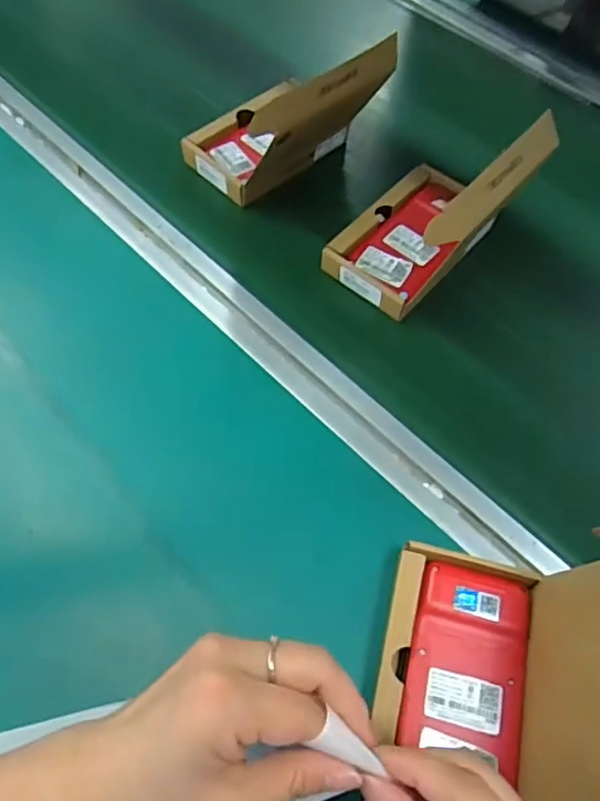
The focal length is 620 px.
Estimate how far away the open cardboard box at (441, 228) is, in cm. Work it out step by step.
Edges: (549, 109), (361, 298)
Real size ≈ 19.8 cm
Apparent size = √((549 − 361)² + (298 − 109)²) = 267 px
Distance from the camera = focal length × real size / apparent size = 620 × 19.8 / 267 = 46.0 cm
